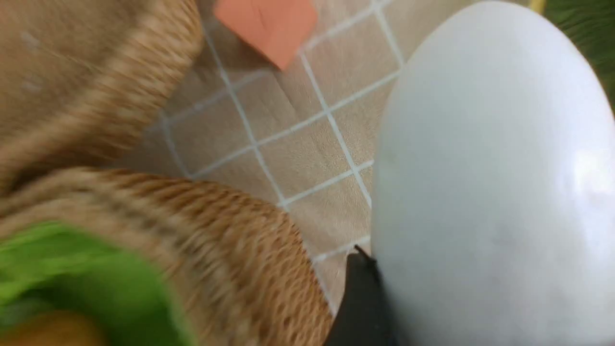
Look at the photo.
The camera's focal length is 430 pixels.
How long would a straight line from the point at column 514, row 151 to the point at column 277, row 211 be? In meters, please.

0.212 m

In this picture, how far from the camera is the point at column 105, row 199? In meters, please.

0.176 m

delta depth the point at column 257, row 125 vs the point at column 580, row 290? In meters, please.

0.230 m

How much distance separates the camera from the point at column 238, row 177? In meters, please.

0.309 m

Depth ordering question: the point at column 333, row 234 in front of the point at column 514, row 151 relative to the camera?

no

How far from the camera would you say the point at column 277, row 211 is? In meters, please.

0.283 m

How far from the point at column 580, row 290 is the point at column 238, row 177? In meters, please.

0.254 m

